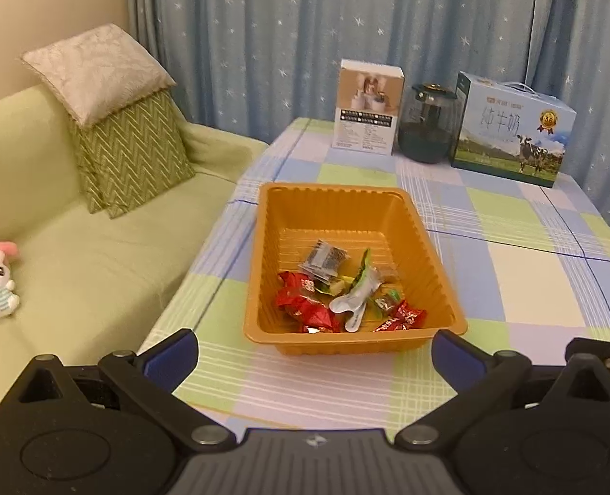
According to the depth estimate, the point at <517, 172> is 711 millimeters from the camera.
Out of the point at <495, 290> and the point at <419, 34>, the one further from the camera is the point at <419, 34>.
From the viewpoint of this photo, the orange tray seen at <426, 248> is 415 millimeters away.
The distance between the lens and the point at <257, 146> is 1215 millimeters.
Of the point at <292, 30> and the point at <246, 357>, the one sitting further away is the point at <292, 30>.
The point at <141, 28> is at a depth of 1220 millimeters.
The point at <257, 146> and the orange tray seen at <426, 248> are 930 millimeters apart.
